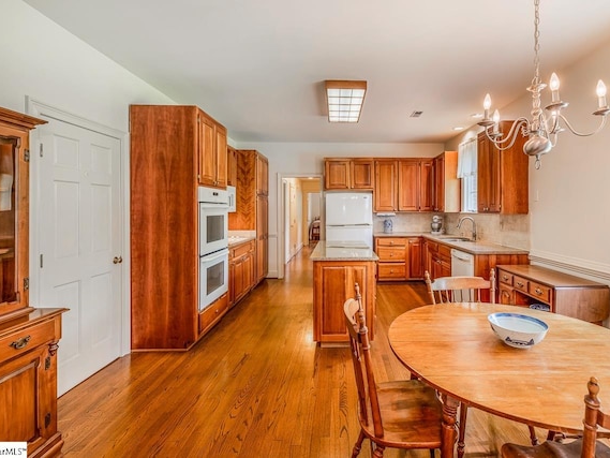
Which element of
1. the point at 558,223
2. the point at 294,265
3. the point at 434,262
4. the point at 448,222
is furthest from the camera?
the point at 294,265

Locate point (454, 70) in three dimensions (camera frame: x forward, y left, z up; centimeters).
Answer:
(297, -144, 153)

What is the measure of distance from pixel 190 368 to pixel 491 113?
4.92 meters

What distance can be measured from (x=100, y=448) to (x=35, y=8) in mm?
2811

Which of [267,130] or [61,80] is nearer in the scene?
[61,80]

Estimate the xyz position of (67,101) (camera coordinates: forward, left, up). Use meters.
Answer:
(2.44, 1.76, 0.95)

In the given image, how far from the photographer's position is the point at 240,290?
185 inches

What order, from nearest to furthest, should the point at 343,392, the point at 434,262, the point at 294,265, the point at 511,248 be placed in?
the point at 343,392, the point at 511,248, the point at 434,262, the point at 294,265

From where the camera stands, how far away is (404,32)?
2351 mm

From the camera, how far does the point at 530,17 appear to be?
83.1 inches

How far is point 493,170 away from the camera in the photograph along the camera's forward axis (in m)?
3.57

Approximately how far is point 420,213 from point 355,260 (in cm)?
385

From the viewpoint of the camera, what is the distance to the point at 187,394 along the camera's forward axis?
7.85 ft

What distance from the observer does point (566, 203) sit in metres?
2.88

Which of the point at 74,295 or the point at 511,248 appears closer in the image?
the point at 74,295

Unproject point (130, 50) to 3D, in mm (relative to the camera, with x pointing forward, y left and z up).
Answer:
(2754, 1474, 1509)

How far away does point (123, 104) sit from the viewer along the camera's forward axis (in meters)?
3.07

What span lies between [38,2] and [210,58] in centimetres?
115

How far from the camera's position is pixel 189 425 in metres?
2.04

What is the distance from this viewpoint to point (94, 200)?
2738 mm

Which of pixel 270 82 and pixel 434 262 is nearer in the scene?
pixel 270 82

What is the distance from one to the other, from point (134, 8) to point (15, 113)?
3.57 feet

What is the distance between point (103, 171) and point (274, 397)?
2360 millimetres
